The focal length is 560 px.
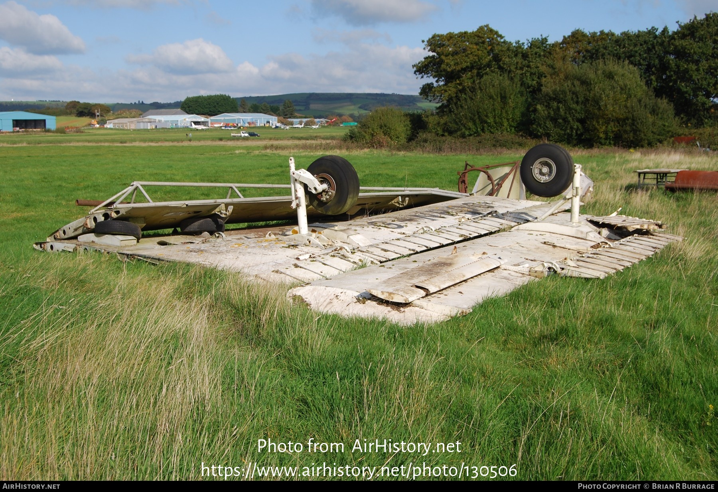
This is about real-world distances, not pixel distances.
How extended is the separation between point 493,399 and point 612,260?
16.6ft

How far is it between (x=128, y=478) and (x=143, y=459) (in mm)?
148

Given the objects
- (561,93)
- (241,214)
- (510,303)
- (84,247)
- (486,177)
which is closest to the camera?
(510,303)

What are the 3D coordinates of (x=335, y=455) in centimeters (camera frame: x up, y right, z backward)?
(-121, -13, -320)

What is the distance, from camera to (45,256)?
782 cm

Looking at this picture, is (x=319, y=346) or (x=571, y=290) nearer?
(x=319, y=346)

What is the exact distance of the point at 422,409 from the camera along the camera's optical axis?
3.60m

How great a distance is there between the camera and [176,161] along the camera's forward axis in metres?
35.0

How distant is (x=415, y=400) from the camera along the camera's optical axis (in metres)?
3.67

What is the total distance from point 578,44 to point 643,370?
54.3 m

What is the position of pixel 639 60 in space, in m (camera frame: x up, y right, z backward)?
(15.57, 23.60, -46.84)

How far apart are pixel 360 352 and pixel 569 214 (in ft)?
28.7

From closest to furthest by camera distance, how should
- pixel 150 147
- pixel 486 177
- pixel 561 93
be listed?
pixel 486 177 < pixel 561 93 < pixel 150 147

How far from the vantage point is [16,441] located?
2.84 metres

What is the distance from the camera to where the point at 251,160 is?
1358 inches

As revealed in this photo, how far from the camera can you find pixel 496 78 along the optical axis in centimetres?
4525

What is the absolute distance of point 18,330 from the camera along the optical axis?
4168 millimetres

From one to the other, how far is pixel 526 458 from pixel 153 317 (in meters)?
3.19

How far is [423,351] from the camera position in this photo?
14.7 feet

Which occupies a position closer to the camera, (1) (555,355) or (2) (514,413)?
(2) (514,413)

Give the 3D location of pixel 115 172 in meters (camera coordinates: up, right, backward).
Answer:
(3.50, -11.63, -26.55)

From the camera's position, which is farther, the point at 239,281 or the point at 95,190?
the point at 95,190

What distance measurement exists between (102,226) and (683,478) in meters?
8.33
